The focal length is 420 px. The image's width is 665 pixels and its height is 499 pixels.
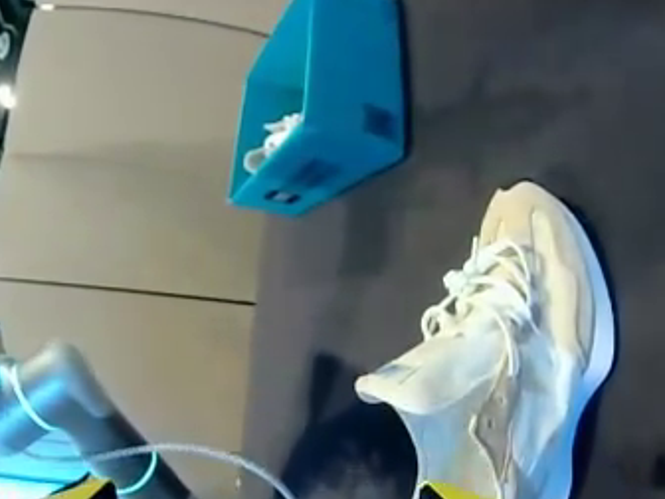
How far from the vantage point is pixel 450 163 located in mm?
445

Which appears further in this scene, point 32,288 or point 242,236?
point 242,236

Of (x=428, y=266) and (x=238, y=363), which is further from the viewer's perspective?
(x=238, y=363)

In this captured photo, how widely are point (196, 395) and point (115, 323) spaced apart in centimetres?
53.2

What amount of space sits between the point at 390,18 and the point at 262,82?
369 mm

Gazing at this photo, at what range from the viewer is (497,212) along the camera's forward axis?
0.950 ft

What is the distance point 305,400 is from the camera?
66.7 centimetres

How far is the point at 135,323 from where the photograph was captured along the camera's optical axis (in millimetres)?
1761

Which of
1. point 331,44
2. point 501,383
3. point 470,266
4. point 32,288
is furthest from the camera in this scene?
point 32,288

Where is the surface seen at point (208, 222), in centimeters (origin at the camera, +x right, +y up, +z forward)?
(-59.5, 14.2, 197.2)

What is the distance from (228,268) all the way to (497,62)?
1765 mm

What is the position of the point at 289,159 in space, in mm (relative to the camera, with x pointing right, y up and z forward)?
(-55, 125, 562)

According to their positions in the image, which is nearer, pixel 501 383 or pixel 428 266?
pixel 501 383

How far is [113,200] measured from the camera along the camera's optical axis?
1.792 metres

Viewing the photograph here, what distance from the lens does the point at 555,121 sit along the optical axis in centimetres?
31.9

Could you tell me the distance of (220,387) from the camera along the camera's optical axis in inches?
75.14

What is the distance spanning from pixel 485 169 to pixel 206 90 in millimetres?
1885

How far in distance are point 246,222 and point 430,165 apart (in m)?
1.670

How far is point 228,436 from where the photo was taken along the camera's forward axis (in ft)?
6.255

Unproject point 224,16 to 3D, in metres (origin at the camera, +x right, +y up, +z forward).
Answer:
(-0.499, 1.255, 1.904)

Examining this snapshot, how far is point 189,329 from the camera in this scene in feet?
6.133

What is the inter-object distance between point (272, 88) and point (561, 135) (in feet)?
2.251

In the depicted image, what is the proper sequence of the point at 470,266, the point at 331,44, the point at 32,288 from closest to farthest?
the point at 470,266 < the point at 331,44 < the point at 32,288
